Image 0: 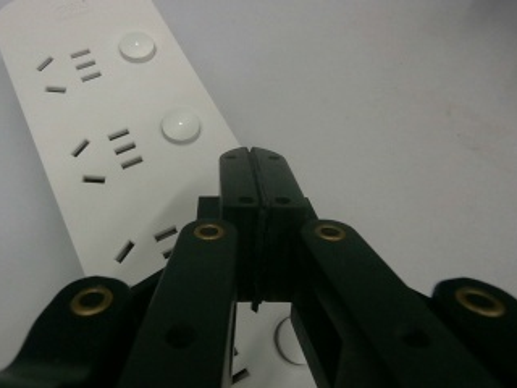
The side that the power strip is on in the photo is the left.
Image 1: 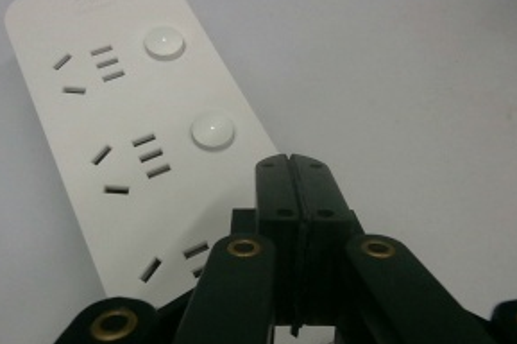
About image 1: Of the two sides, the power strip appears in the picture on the left.
